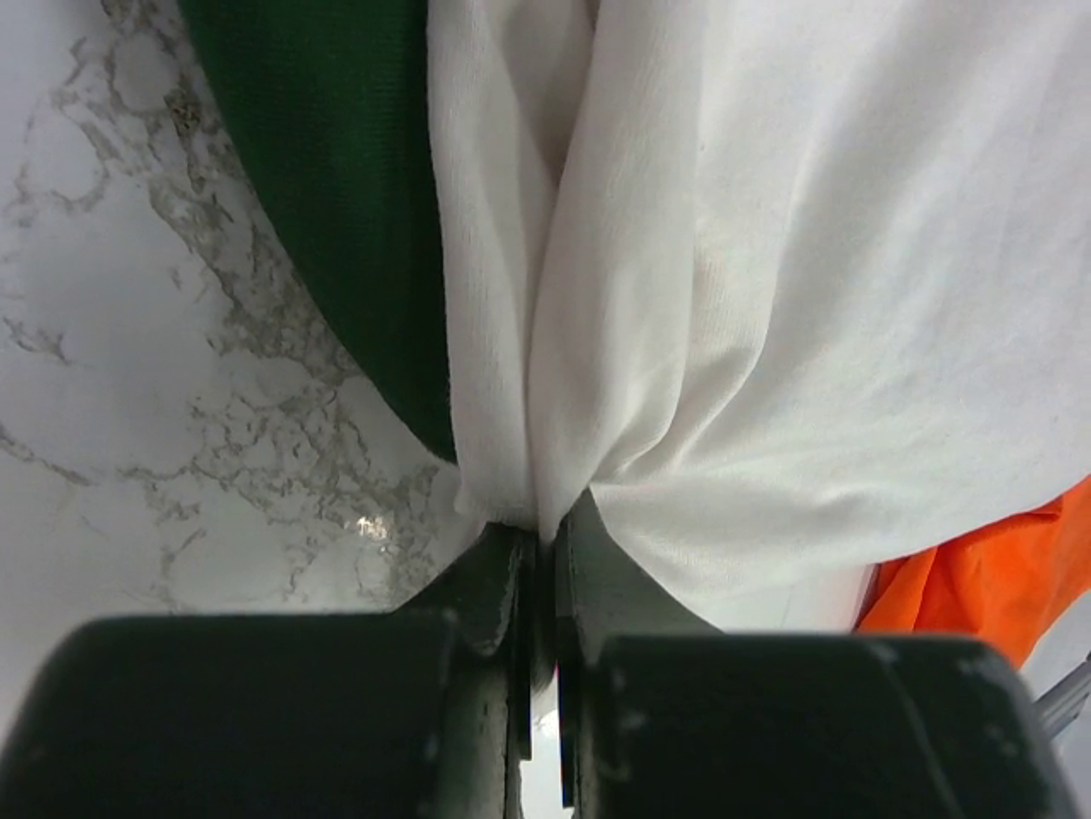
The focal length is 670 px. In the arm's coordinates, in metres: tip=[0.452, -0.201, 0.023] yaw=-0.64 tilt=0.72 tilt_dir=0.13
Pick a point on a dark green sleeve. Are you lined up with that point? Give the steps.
Dark green sleeve: at (319, 84)
Spot straight below the gripper: (522, 475)
Gap right in the picture ~ -0.040 m
Gap up in the picture ~ 0.082 m
Picture right, in the arm's axes = (cos(yaw), sin(yaw)) = (cos(-0.64), sin(-0.64)) = (0.802, -0.597)
Picture up, in the arm's axes = (-sin(yaw), cos(yaw)) = (0.597, 0.802)
Move = gap right * picture right + gap up * picture up = -0.040 * (0.802, -0.597) + 0.082 * (0.597, 0.802) = (0.017, 0.090) m
New position = tip + move = (0.452, -0.201) + (0.017, 0.090) = (0.469, -0.111) m
Length of the move = sqrt(0.017**2 + 0.090**2) = 0.092 m
Lined up (within 0.02 m)? 0.092 >= 0.02, so no
